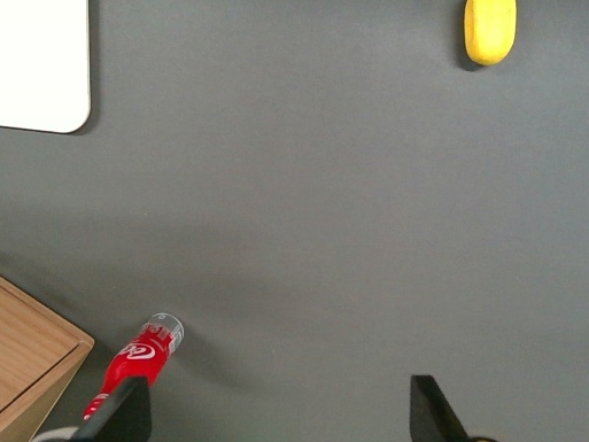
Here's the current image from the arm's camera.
**Question:** depth check: the point at (x=479, y=10) beyond the point at (x=449, y=209)? True or false?
**Answer:** false

**Question:** How far away from the viewer does the point at (x=258, y=115) sit in inches? Just the number.
**Answer:** 20.5

**Question:** What's the camera's distance to the point at (x=398, y=318) in inches? Just the number.
**Answer:** 22.6

**Question:** Need depth of the point at (x=231, y=261) from the camera. Report lengths in inches. Just the number.
**Answer:** 22.4

**Question:** Could you estimate how far the point at (x=551, y=28) is from the camera in inches? Just the number.
**Answer:** 18.8

**Question:** How far is the point at (x=564, y=142) from me, looking through this camera in inches? Just the number.
**Answer:** 19.9

**Question:** Taking depth into account, what's the distance between the point at (x=231, y=261) and the point at (x=398, y=318) in inches? Just the number.
**Answer:** 9.1

